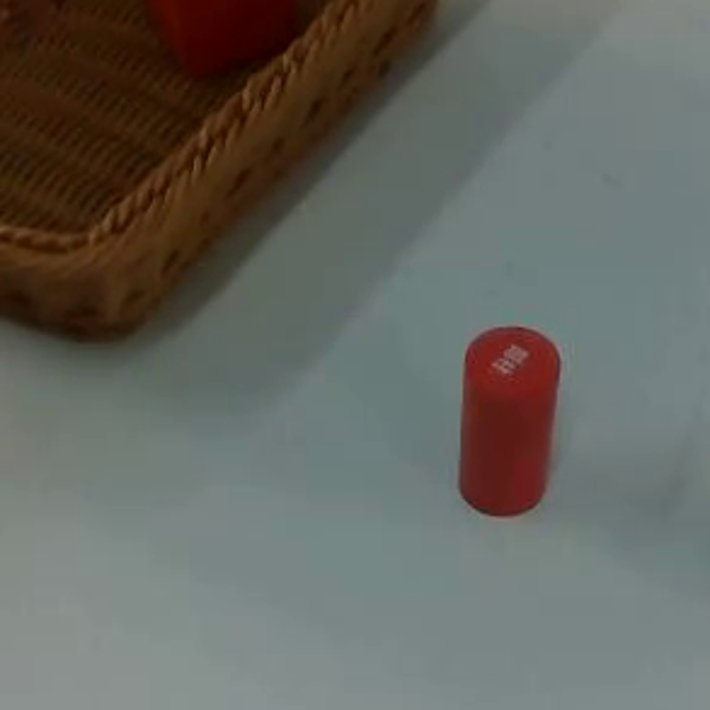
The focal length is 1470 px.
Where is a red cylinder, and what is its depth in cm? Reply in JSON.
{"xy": [510, 364], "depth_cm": 43.3}
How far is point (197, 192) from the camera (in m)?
0.489
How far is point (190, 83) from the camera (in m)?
0.589
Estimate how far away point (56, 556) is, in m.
0.472
